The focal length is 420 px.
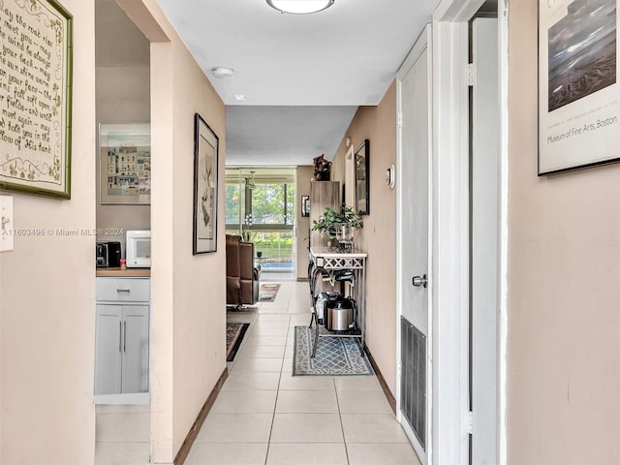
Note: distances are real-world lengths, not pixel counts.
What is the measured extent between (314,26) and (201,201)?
3.86ft

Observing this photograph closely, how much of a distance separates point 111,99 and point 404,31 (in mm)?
1955

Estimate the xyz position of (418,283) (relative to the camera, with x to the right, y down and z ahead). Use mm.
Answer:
(548, 258, 2156)

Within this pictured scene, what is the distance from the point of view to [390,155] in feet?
9.59

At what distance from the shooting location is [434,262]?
1987 mm

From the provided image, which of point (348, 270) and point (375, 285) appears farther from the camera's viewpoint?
point (348, 270)

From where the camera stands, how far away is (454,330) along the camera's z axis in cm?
195

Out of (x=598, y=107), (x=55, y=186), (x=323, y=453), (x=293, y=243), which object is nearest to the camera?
(x=598, y=107)

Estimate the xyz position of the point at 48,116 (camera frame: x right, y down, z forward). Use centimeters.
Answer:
(-63, -28, 103)

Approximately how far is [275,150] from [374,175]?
359cm

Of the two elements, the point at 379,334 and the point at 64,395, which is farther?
the point at 379,334

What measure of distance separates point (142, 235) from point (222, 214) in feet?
2.38

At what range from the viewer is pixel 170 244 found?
2.05 metres

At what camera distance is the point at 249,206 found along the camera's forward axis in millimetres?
9148

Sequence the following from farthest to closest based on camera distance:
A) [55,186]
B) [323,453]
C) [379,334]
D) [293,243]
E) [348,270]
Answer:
[293,243] → [348,270] → [379,334] → [323,453] → [55,186]

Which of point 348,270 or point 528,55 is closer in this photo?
point 528,55

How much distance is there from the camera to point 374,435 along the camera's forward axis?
8.08ft

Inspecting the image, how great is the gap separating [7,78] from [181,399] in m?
1.79

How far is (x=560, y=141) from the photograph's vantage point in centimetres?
101

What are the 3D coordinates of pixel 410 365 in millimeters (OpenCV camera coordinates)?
(567, 754, 2404)

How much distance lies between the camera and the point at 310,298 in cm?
671

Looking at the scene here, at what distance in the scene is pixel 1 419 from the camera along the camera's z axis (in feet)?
2.93

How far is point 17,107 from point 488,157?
177cm
